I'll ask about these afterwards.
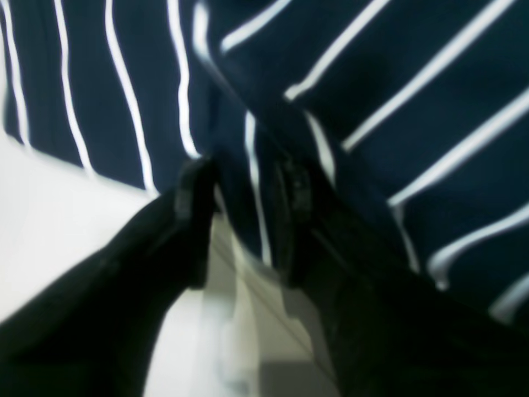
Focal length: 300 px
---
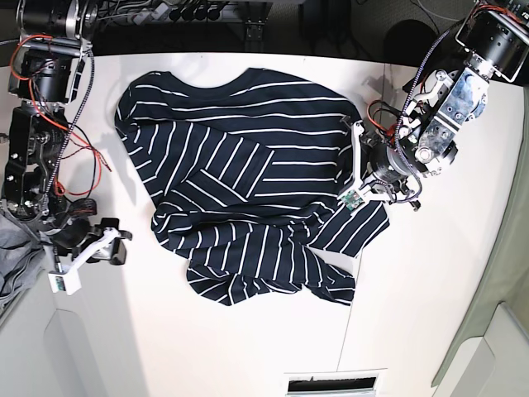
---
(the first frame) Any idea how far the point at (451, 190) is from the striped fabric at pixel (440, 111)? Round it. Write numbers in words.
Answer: three centimetres
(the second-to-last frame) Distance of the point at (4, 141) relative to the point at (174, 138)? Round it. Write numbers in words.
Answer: eleven centimetres
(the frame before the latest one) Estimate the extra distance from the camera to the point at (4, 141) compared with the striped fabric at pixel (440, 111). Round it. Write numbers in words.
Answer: five centimetres
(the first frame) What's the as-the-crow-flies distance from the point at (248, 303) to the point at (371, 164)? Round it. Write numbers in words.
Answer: eight centimetres
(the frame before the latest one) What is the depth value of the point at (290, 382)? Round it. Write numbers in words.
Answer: fourteen centimetres
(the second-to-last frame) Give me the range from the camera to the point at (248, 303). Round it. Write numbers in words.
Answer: fourteen centimetres
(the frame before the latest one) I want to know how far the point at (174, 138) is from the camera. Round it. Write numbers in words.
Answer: twelve centimetres
